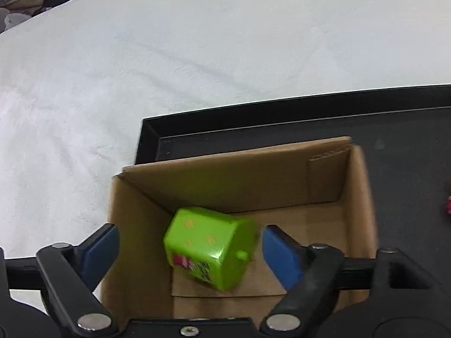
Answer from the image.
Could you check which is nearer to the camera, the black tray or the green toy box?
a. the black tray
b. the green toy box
b
